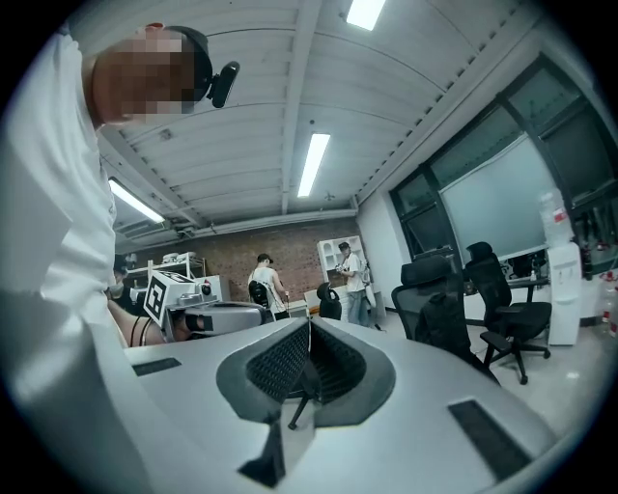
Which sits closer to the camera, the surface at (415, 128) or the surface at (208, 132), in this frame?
the surface at (208, 132)
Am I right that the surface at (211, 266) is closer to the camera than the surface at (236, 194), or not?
no
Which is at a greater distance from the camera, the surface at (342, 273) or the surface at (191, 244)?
the surface at (191, 244)
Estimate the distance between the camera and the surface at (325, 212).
3.26m
